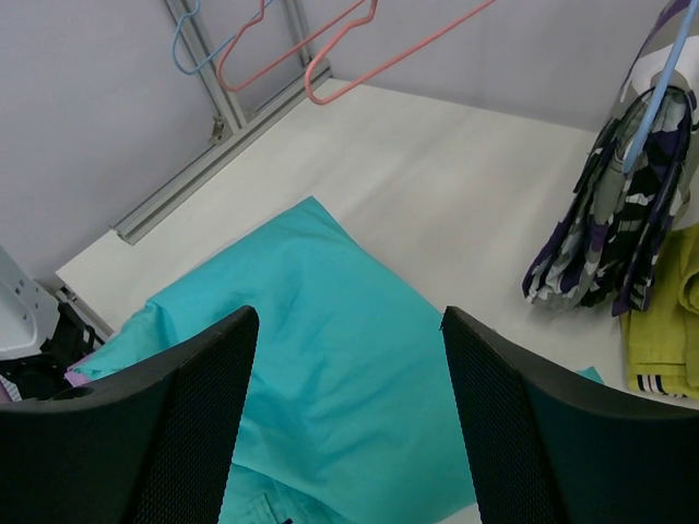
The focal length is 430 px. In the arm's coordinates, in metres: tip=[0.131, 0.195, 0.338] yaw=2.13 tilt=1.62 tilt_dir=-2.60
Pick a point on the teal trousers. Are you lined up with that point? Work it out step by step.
Teal trousers: at (329, 361)
Going straight down, the gripper lands at: (418, 476)
Offset right in the image ≈ -0.068 m
Offset up in the image ≈ 0.099 m
Image right, in the arm's axes = (cos(yaw), sin(yaw)) = (cos(2.13), sin(2.13)) = (-0.531, 0.848)
Image up, in the arm's axes = (-sin(yaw), cos(yaw)) = (-0.848, -0.531)
Move = offset right * image right + offset up * image up = -0.068 * (-0.531, 0.848) + 0.099 * (-0.848, -0.531) = (-0.048, -0.110) m
Target = tip + move = (0.131, 0.195) + (-0.048, -0.110) = (0.083, 0.085) m
Distance to move = sqrt((-0.048)^2 + (-0.110)^2) = 0.120 m
Lined up (within 0.02 m)? 0.120 >= 0.02, so no
